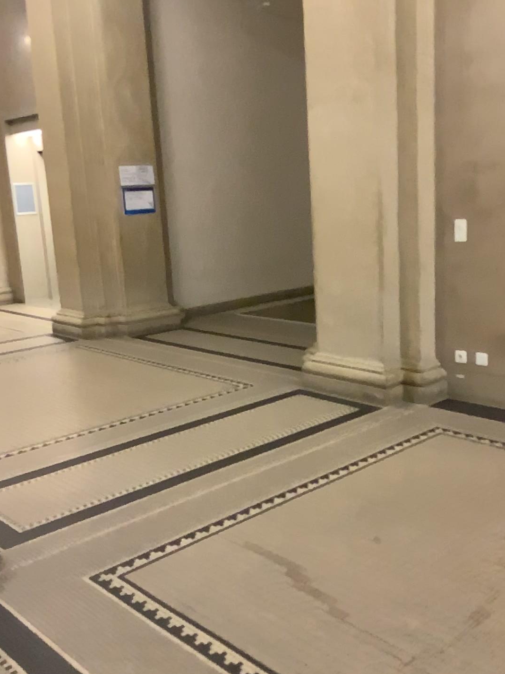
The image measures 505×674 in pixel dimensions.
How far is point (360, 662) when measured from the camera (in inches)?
92.7

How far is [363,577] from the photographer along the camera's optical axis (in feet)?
9.34

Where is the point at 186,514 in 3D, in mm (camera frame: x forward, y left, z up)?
(3518, 308, -830)

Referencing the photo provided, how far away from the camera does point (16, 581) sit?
9.90 ft

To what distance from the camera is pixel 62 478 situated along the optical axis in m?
4.04

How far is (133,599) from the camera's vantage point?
9.24 ft

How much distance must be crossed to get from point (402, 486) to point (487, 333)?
1.67 metres

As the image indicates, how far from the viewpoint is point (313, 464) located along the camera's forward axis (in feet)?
13.2

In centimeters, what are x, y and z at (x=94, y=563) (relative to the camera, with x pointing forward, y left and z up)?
(311, 65, -93)

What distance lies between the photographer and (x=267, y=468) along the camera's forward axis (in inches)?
159

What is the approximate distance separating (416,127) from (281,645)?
3.47m

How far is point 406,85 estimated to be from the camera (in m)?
4.80

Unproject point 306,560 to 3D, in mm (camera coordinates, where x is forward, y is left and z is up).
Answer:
(3007, -220, -900)

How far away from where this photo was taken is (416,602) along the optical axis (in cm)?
266
